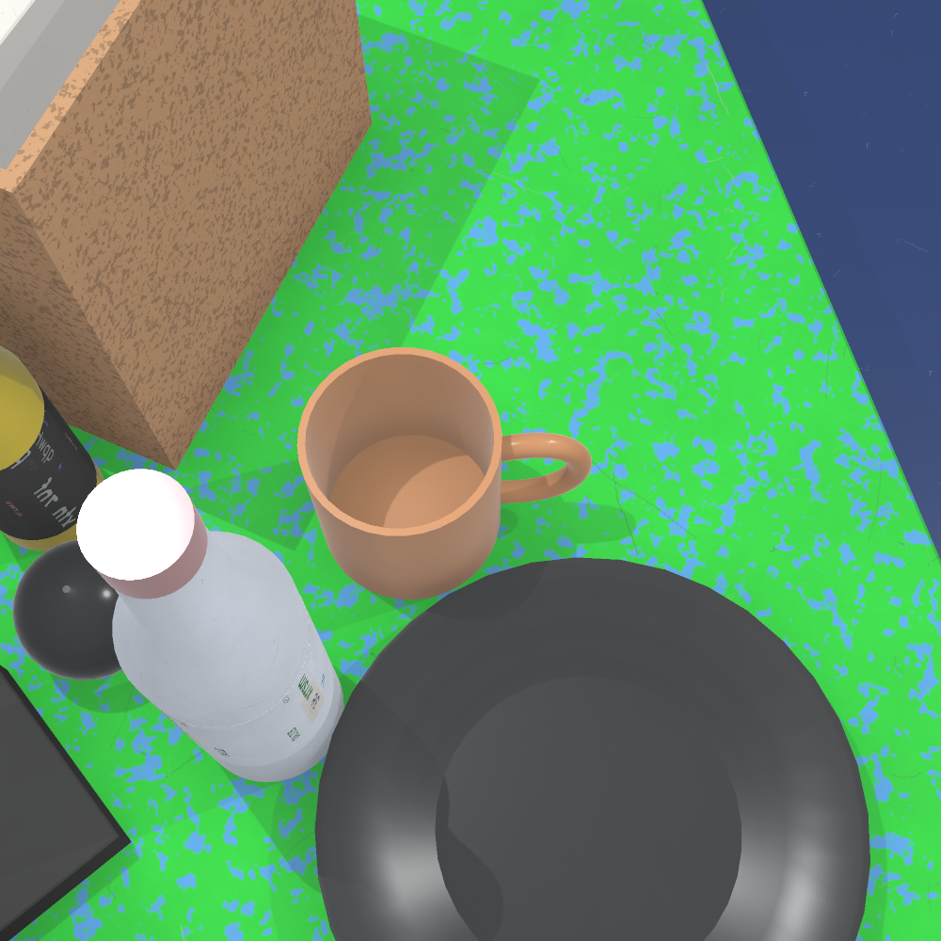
Q: For the mug at 417,470, is its width over 20 centimetres?
A: nope
Q: I need the actual distance from the bottle at 211,629 to the ball at 67,615, not the on-screen one. Tell me briefly.
A: Best guess: 15.1 centimetres.
Q: Which is further into the scene, the bottle at 211,629 or the ball at 67,615? Answer in a sentence.
A: The ball is more distant.
